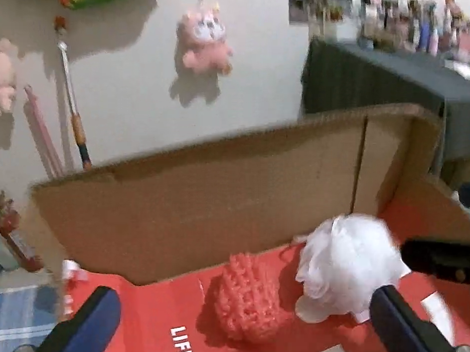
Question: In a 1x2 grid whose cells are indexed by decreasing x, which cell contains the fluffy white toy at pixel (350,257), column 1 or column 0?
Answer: column 0

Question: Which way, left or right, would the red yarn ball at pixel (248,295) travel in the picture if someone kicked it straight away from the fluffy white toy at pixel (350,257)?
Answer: left

